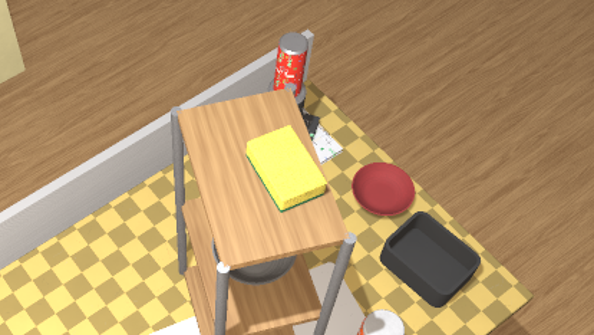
Could you tell me how far apart the spot at (302,204) and the bin near (429,259) really are?
(1) 0.37 m
(2) 1.09 m
(3) 0.63 m
(3) 0.63 m
Would the bin near (429,259) be farther from the viewpoint than the spot at (203,132)?
(1) No
(2) Yes
(2) Yes
How far are the can near (290,61) and the spot at (121,197) from each other?
(1) 0.47 m
(2) 0.26 m
(1) 0.47 m
So how far is the spot at (389,26) from the spot at (392,138)?
(1) 0.47 m
(2) 0.12 m
(3) 0.06 m
(4) 0.24 m
(1) 0.47 m
Depth estimate for the spot at (478,233), please.
(1) 0.72 m
(2) 2.50 m
(3) 1.34 m
(4) 4.66 m
(2) 2.50 m
Give me the depth of the can near (290,61).
(1) 1.50 m
(2) 0.94 m
(3) 2.38 m
(1) 1.50 m
Of the spot at (302,204) and the spot at (392,138), which one is farther from the camera?
(1) the spot at (392,138)
(2) the spot at (302,204)
(1) the spot at (392,138)
